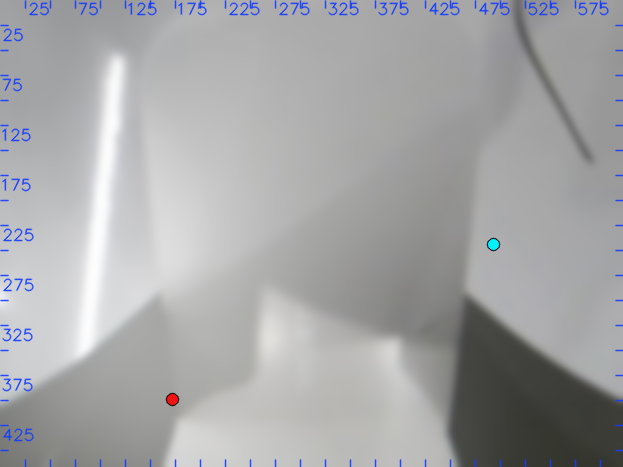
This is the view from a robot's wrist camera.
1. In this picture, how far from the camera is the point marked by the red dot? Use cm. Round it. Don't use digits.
Ten centimetres
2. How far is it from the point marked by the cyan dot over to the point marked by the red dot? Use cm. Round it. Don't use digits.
Seventeen centimetres
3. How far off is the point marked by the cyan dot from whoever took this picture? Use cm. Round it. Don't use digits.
Twenty-two centimetres
